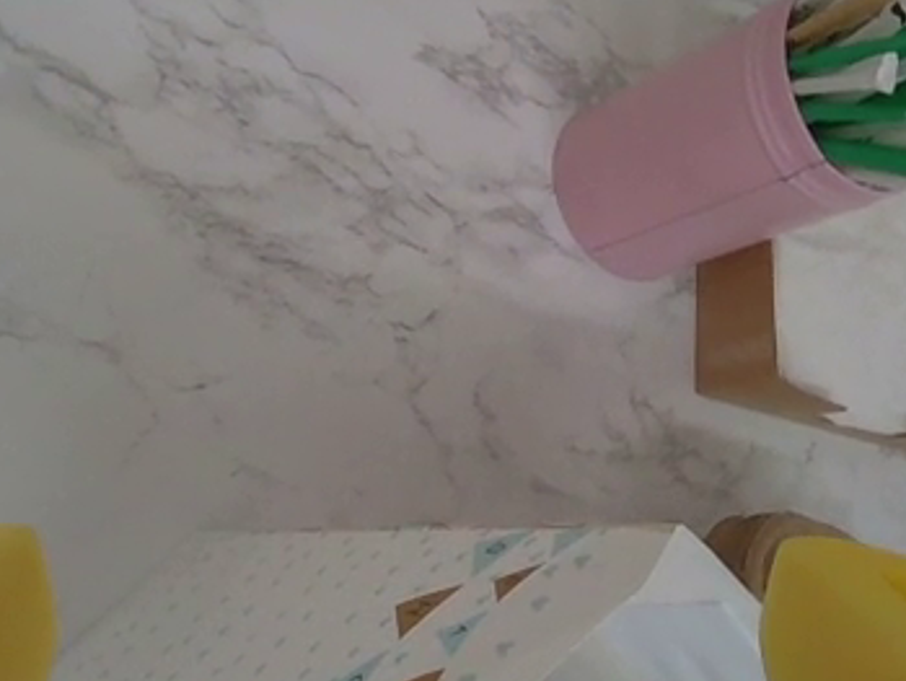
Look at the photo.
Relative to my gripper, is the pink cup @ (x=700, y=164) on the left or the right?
Right.
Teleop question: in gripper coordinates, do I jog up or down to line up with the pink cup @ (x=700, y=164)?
Down.
